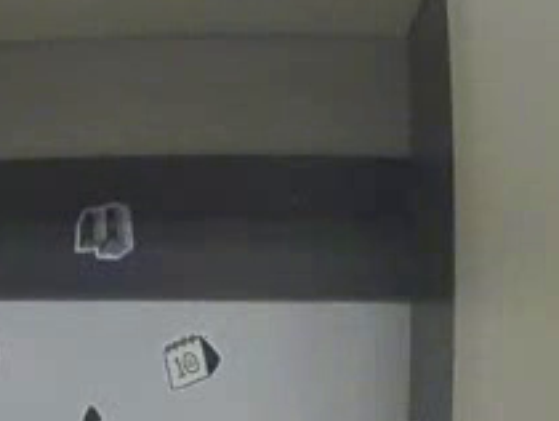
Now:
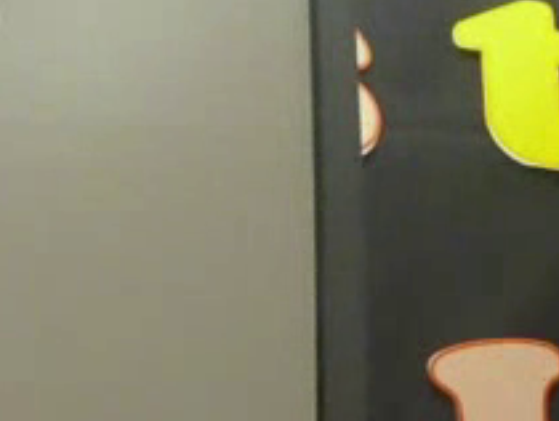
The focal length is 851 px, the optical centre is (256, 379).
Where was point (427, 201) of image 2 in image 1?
hidden
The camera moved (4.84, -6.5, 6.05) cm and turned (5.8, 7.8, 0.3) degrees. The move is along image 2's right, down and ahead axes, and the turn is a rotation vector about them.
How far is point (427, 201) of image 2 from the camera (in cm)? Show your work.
In image 1: hidden, so can't triangulate
Estimated depth ≈ 93.6 cm
